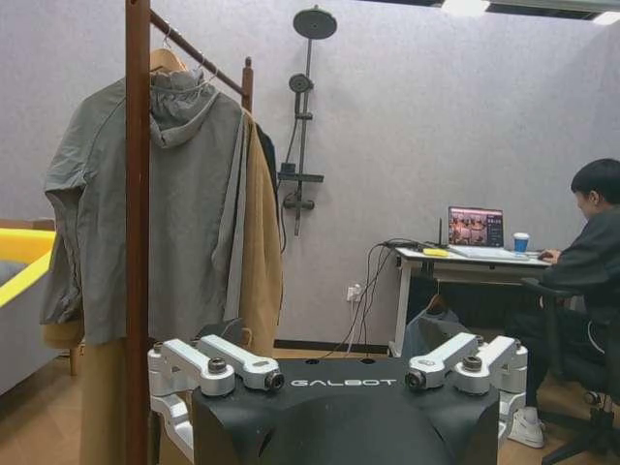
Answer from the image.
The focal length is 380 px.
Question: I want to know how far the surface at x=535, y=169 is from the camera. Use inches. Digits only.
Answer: 95

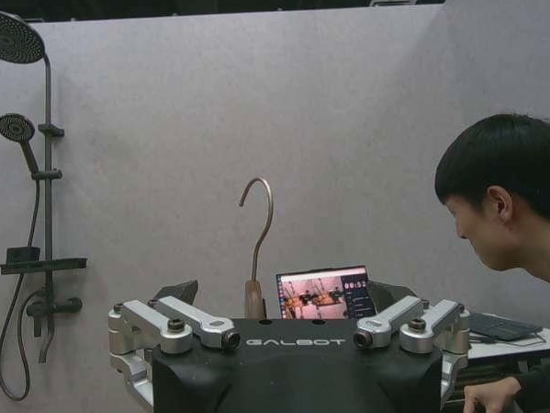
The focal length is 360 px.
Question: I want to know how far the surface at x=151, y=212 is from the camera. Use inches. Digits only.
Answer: 59

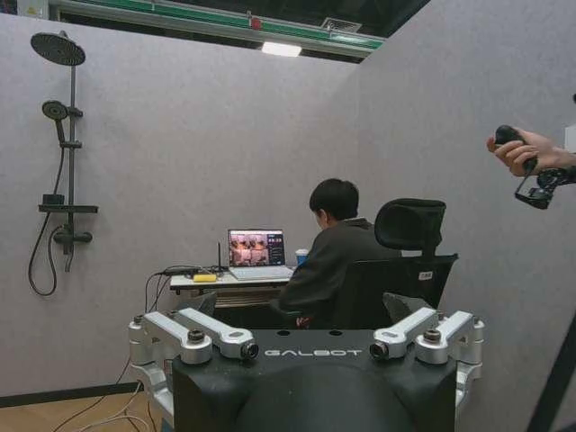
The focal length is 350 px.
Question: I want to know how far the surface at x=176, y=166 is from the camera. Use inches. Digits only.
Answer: 86

